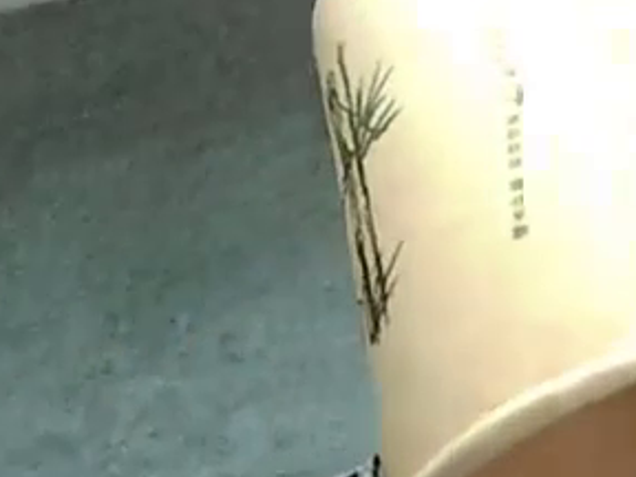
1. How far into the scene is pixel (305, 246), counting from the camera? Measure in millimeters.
It's roughly 425 millimeters from the lens.
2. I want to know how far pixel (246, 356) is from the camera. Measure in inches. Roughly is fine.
About 16 inches from the camera.
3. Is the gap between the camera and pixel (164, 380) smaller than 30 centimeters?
nope
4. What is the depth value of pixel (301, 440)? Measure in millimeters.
The depth is 383 millimeters.
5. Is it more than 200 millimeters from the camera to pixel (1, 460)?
yep
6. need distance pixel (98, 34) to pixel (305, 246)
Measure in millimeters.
Approximately 172 millimeters.
